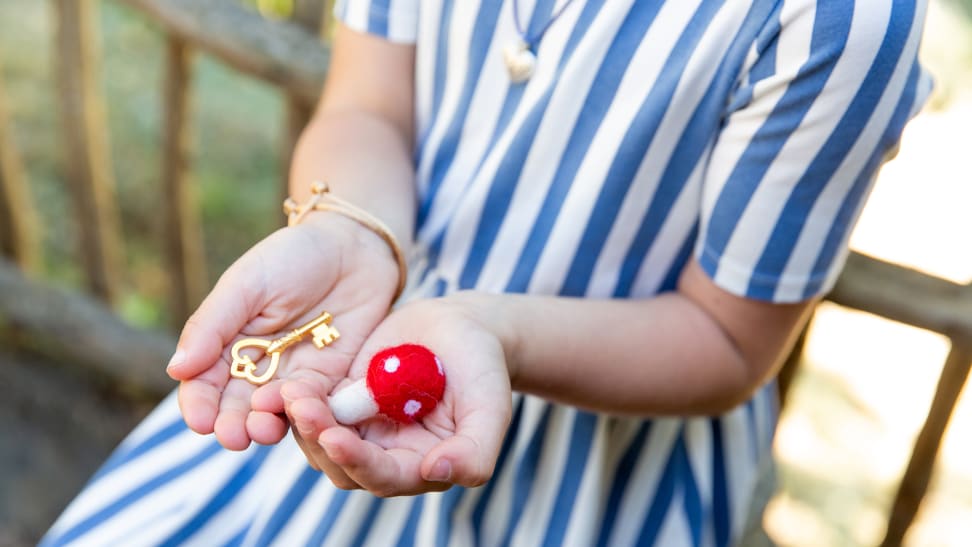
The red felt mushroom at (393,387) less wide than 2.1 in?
yep

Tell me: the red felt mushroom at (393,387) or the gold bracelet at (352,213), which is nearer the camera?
the red felt mushroom

